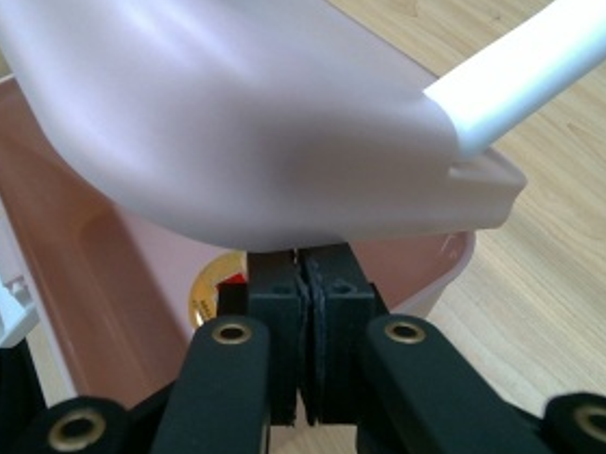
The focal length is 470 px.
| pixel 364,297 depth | 8.0 cm |
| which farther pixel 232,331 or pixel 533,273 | Pixel 533,273 |
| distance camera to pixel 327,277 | 8.4 cm |
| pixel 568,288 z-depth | 30.9 cm |
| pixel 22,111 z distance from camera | 25.1 cm |
